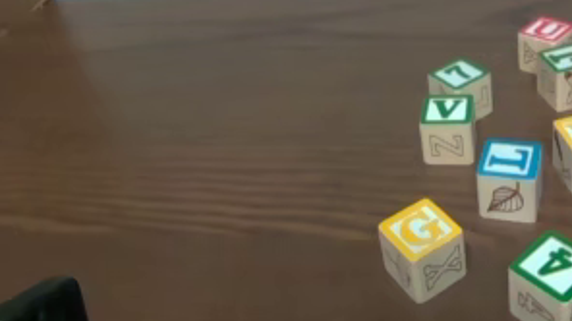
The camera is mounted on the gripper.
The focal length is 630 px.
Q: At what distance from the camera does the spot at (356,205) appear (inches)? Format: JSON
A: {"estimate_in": 14.1}
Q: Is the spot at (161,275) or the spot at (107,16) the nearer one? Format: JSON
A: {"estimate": "spot at (161,275)"}
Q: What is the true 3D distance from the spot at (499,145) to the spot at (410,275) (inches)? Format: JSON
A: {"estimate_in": 3.5}
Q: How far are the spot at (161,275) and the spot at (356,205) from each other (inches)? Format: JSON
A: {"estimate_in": 4.3}
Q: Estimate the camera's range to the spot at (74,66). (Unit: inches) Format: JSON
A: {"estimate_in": 23.2}
